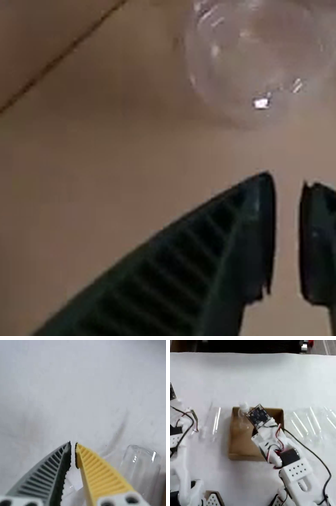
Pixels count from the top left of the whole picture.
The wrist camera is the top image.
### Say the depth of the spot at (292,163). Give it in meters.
0.224m

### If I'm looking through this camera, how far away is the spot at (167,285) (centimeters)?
11.2cm

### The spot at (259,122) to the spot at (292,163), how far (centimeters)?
1.6cm

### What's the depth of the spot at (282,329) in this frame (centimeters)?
21.3cm

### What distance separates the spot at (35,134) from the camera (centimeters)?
22.5cm

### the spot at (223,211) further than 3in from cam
Yes

